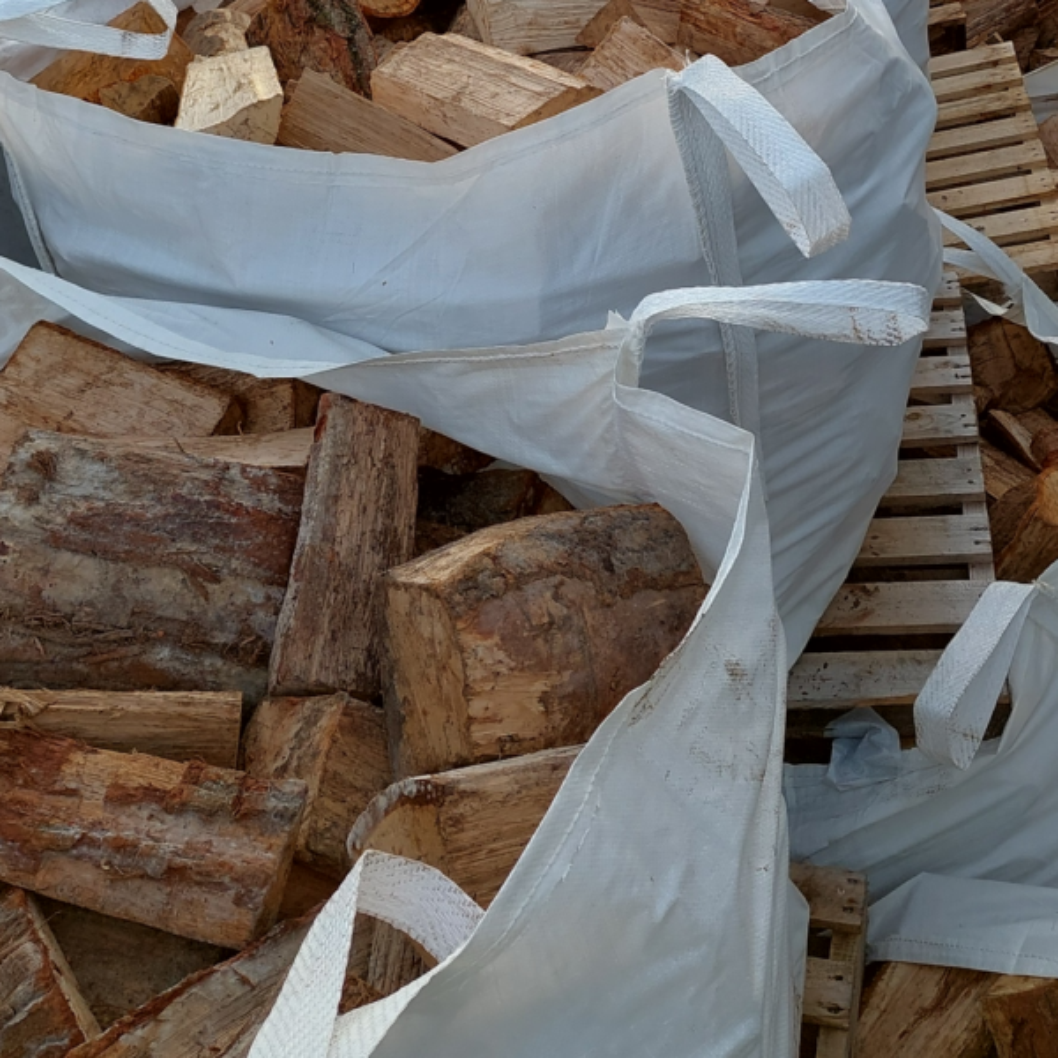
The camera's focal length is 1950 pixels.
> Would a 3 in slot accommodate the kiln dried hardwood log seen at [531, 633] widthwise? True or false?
False
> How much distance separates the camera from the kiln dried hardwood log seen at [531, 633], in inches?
Relative to the camera, the kiln dried hardwood log seen at [531, 633] sits at a depth of 57.8 in.
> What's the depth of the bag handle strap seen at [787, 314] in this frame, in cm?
Relative to the camera, the bag handle strap seen at [787, 314] sits at a depth of 137.2 cm.
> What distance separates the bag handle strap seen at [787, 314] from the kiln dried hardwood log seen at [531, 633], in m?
The bag handle strap seen at [787, 314] and the kiln dried hardwood log seen at [531, 633] sit about 0.307 m from each other.
